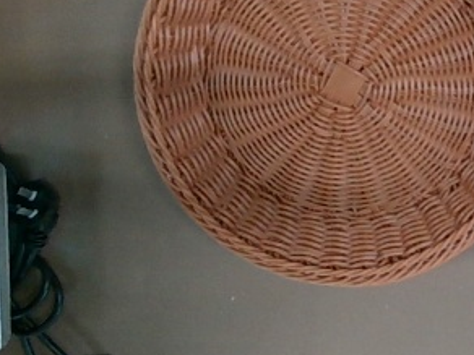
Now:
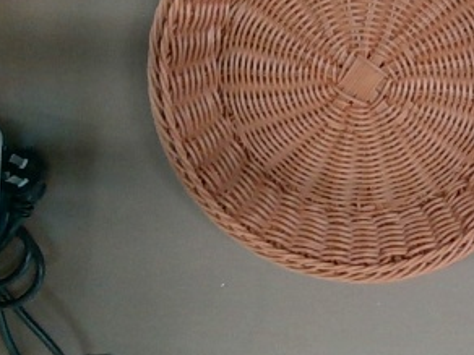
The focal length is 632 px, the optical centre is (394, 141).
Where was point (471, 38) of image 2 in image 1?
[447, 33]
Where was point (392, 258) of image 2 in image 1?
[389, 259]
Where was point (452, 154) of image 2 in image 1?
[441, 151]
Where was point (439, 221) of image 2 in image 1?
[434, 218]
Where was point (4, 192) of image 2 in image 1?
[15, 223]
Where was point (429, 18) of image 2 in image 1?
[402, 18]
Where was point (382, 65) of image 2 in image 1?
[361, 69]
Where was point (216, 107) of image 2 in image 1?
[207, 126]
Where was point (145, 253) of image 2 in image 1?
[156, 273]
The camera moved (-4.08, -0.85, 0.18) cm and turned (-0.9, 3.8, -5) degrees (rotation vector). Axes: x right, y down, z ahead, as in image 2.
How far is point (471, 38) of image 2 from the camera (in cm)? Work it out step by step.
Same point in image 1: (447, 33)
Lens distortion: small
Without the rotation = (447, 33) rotated by (0.9, -3.8, 5) degrees = (415, 26)
Shift in x = 415 - 471 = -56 px
Pixels from centre = 415 - 394 = 21 px
Depth = (focal length * move right - pixels from centre * move ahead) / shift = (632 * (-4.08) - 21 * 0.18) / (-56) = (-2578.56 - 3.78) / (-56) = -2582.34 / (-56) = 46.1 cm
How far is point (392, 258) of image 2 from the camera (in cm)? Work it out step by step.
Same point in image 1: (389, 259)
Lens distortion: small
Without the rotation = (389, 259) rotated by (0.9, -3.8, 5) degrees = (337, 246)
Shift in x = 337 - 392 = -55 px
Pixels from centre = 337 - 394 = -57 px
Depth = (focal length * move right - pixels from centre * move ahead) / shift = (632 * (-4.08) - (-57) * 0.18) / (-55) = (-2578.56 - (-10.26)) / (-55) = -2568.3 / (-55) = 46.7 cm
